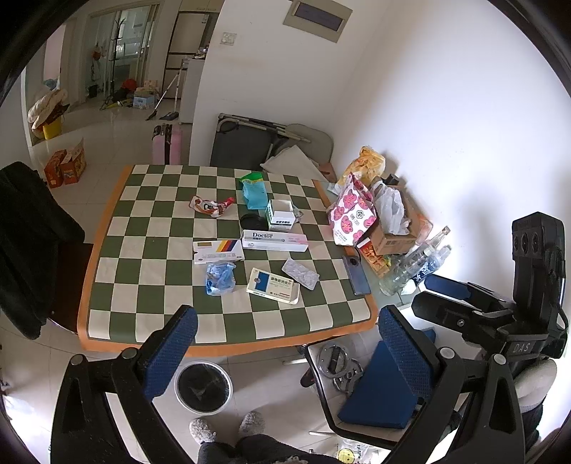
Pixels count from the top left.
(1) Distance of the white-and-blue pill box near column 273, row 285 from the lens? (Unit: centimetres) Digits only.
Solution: 59.1
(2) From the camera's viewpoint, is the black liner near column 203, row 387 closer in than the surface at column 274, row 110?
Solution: yes
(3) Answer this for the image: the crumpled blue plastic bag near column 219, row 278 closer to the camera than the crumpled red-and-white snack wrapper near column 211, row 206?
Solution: yes
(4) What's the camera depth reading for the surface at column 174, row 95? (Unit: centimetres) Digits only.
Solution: 249.1
